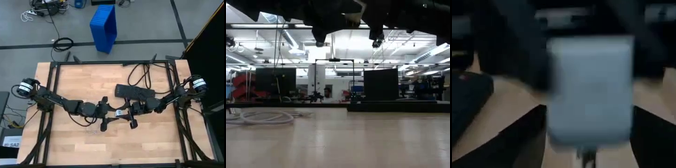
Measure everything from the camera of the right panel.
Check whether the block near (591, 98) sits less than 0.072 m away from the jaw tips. Yes.
